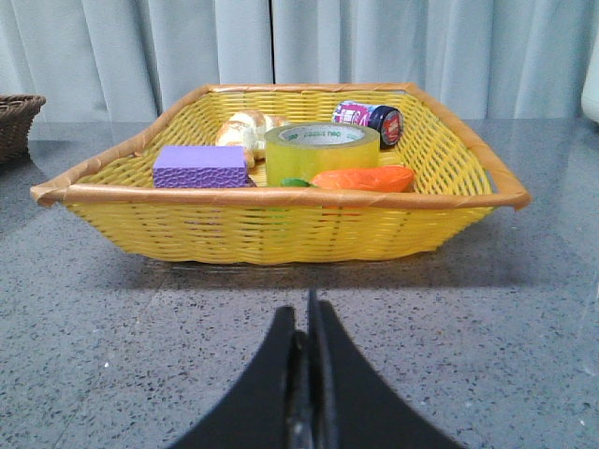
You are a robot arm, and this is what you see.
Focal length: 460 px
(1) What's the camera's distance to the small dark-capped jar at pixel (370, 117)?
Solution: The camera is 53.5 cm from the small dark-capped jar at pixel (370, 117).
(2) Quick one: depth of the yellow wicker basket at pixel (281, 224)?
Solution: Around 27.9 cm.
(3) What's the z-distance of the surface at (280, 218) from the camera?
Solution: About 27.5 cm from the camera.
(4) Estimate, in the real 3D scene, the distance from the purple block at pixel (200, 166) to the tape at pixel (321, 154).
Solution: Approximately 12.2 cm.
